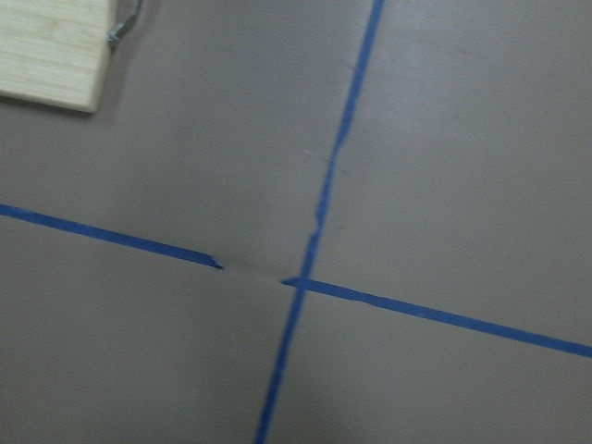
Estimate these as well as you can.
How far is the spot at pixel x=96, y=380 from me, looking through this camera? Use a full sentence.
=> The camera sees the spot at pixel x=96, y=380 at a depth of 381 mm.
How far is the spot at pixel x=450, y=232 from me, looking through this camera? Use a full sentence.
=> The camera sees the spot at pixel x=450, y=232 at a depth of 388 mm.
How far is the spot at pixel x=247, y=35 from me, looking through this camera? Use a full sentence.
=> The camera sees the spot at pixel x=247, y=35 at a depth of 394 mm.
How far is the spot at pixel x=429, y=256 from me, looking through this camera? Use a full sentence.
=> The camera sees the spot at pixel x=429, y=256 at a depth of 387 mm.
How far is the spot at pixel x=110, y=202 from me, looking through this camera? Use a full sentence.
=> The camera sees the spot at pixel x=110, y=202 at a depth of 388 mm.
How far is the spot at pixel x=293, y=417 from me, looking through this camera? Use a full sentence.
=> The camera sees the spot at pixel x=293, y=417 at a depth of 380 mm.
How far does the spot at pixel x=104, y=417 lie from the point of view of this shot? Use a full sentence.
=> The distance between the lens and the spot at pixel x=104, y=417 is 380 mm.
